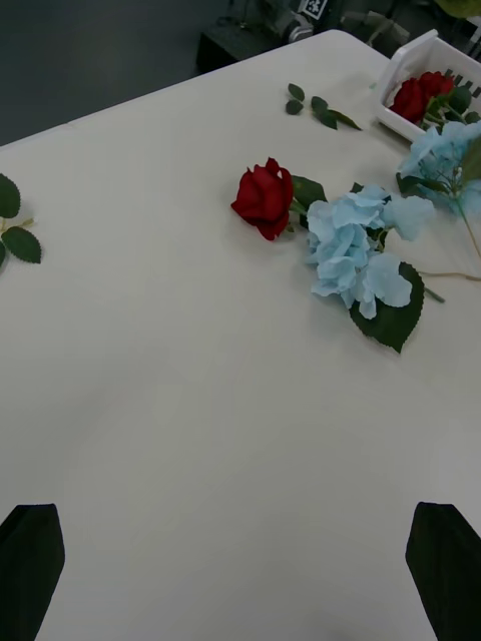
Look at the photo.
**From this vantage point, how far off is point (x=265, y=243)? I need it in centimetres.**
Close to 49.1 cm.

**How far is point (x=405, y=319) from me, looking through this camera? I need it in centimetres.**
43.6 cm.

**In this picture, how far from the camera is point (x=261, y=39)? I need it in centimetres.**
223.6 cm from the camera.

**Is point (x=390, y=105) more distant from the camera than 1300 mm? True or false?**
False

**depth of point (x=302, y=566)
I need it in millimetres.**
About 304 mm from the camera.

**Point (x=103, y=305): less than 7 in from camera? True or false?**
False

